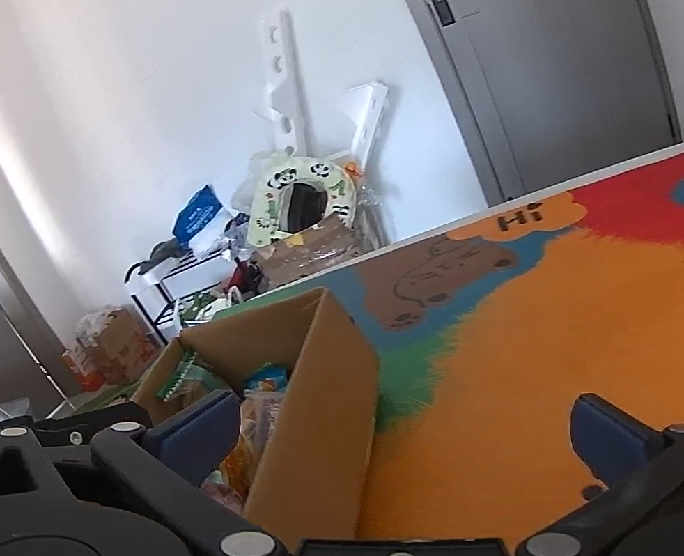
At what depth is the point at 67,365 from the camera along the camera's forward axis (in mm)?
2570

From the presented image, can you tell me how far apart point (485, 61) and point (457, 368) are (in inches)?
65.15

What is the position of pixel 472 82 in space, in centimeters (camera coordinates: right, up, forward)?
(46.8, 72.1, 178.4)

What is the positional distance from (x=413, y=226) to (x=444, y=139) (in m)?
0.385

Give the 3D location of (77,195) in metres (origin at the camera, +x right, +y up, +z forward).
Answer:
(-1.296, 0.391, 2.290)

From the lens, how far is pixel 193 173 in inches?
84.10

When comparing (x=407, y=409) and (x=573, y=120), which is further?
(x=573, y=120)

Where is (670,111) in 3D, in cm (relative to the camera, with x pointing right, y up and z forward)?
(126.7, 66.0, 167.2)

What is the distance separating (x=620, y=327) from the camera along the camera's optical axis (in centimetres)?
33.6

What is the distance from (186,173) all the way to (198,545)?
7.333 ft

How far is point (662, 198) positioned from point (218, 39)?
5.979ft

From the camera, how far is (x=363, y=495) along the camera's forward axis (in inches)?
12.67

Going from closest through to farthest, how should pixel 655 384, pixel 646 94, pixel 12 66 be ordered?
pixel 655 384 → pixel 646 94 → pixel 12 66

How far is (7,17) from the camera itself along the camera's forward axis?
188.1cm

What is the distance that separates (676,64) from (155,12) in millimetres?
1998

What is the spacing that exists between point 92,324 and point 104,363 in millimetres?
209

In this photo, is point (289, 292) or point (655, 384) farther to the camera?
point (289, 292)

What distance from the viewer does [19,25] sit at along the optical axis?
74.80 inches

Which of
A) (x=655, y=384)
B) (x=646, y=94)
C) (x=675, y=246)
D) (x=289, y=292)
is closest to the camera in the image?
(x=655, y=384)

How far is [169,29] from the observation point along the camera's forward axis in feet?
6.056

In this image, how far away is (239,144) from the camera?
80.34 inches

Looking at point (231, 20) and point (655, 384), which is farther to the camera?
point (231, 20)

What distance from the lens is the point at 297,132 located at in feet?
6.230
